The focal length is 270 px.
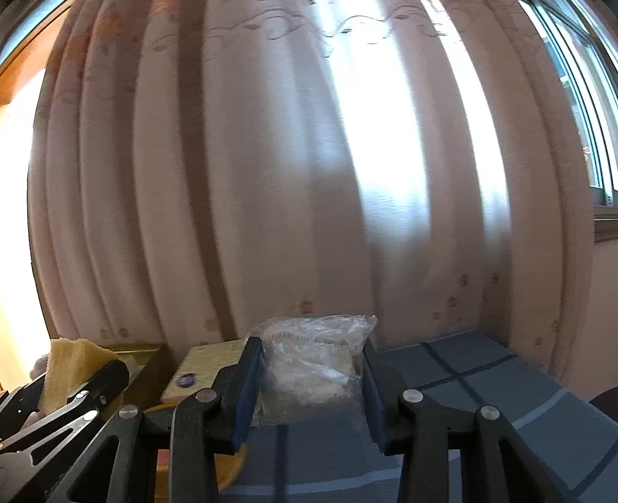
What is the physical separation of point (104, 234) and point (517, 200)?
54.9 cm

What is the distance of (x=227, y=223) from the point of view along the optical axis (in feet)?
1.081

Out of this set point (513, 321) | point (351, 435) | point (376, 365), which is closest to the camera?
point (376, 365)

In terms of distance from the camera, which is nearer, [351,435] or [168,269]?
[351,435]

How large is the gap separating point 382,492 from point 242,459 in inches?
4.33

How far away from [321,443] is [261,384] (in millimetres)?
162

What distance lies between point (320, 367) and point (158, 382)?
318 mm

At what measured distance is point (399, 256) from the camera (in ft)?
1.146

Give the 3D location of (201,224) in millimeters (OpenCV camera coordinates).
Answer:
(-140, -37, 331)

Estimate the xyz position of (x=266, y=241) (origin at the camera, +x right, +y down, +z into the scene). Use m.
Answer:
(-0.053, -0.013, 0.333)

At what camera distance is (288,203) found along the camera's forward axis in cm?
32.4

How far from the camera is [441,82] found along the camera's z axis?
0.295 meters

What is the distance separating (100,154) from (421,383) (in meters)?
0.523

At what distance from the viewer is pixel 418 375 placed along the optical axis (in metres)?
0.285

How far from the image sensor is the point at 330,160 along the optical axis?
0.316 metres

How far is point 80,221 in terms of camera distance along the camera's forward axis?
0.312 metres

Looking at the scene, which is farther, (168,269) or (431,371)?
(168,269)

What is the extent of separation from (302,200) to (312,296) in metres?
0.124

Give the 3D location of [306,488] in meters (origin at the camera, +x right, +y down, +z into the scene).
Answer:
(-0.001, 0.182, 0.149)

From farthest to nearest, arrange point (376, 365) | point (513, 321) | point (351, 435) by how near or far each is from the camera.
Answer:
1. point (513, 321)
2. point (351, 435)
3. point (376, 365)

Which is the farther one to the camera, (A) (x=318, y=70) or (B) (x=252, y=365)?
(A) (x=318, y=70)

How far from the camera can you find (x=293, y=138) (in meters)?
0.308

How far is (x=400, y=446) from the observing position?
5.8 cm
